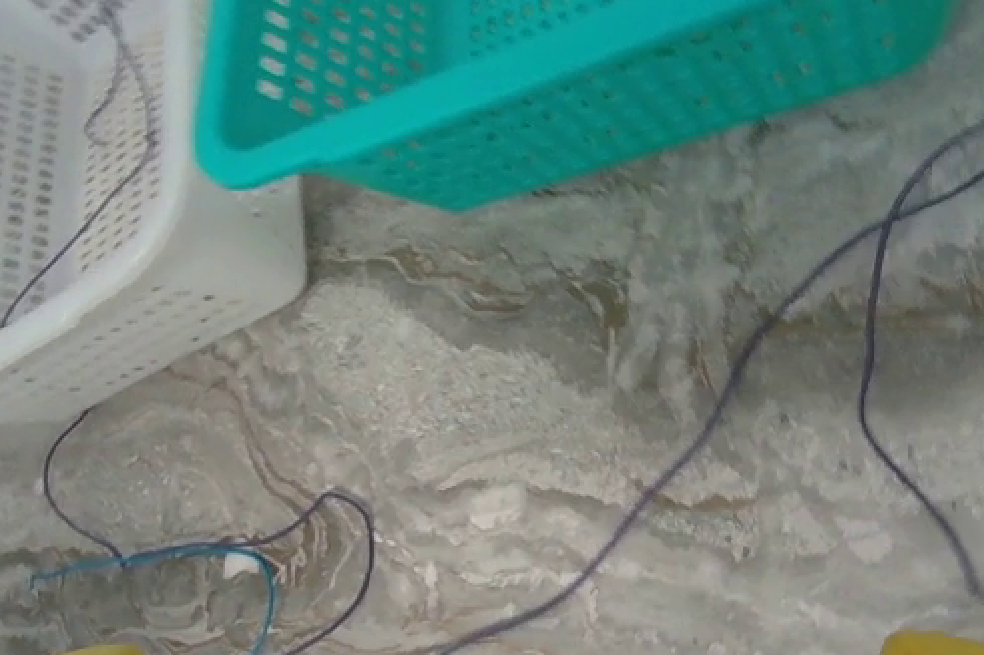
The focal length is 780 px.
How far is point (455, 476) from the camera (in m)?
0.30
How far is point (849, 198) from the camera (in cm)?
25.0
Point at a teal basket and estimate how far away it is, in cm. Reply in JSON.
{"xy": [636, 2], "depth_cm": 18.1}
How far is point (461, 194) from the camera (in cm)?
30.6
